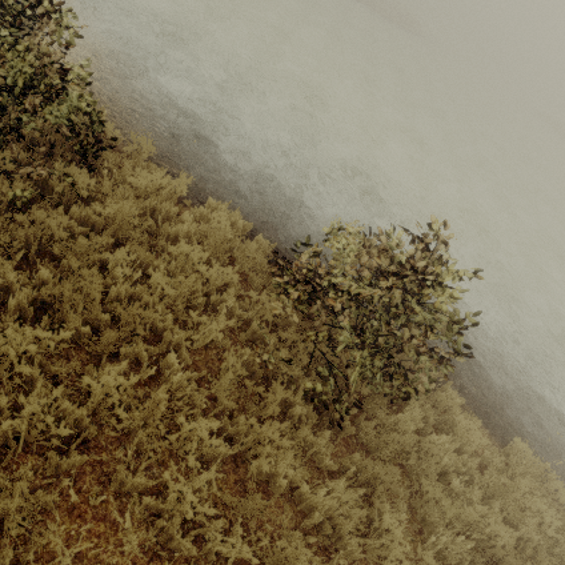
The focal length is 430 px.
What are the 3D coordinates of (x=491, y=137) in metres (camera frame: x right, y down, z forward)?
(13.70, -9.58, 28.04)

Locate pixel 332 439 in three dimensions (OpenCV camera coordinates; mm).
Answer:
(646, 2036, 5691)

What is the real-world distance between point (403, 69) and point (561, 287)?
19055mm

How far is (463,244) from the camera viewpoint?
1301 cm

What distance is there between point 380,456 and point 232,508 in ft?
7.01

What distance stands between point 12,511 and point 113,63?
8.96 m

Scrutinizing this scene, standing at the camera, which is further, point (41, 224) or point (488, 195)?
point (488, 195)

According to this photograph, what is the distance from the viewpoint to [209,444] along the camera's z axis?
4.79 metres

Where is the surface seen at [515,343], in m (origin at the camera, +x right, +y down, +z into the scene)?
(5.49, 1.41, 10.30)

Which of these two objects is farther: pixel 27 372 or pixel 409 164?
pixel 409 164

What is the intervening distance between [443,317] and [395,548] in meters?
2.51

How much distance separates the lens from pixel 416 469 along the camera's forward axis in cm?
583

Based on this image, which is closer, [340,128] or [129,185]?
[129,185]

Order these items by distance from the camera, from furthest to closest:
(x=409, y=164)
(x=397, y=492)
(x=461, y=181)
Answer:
(x=461, y=181), (x=409, y=164), (x=397, y=492)

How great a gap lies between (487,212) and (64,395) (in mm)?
16692

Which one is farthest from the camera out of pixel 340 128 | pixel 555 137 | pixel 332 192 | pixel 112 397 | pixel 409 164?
pixel 555 137

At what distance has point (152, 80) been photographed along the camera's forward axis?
9.58 m

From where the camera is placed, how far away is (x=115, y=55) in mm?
9435

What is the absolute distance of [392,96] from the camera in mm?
21560

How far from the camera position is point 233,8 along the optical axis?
1728cm

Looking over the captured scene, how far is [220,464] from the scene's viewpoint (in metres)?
4.54

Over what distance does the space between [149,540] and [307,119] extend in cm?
1209

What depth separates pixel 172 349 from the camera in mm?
4919
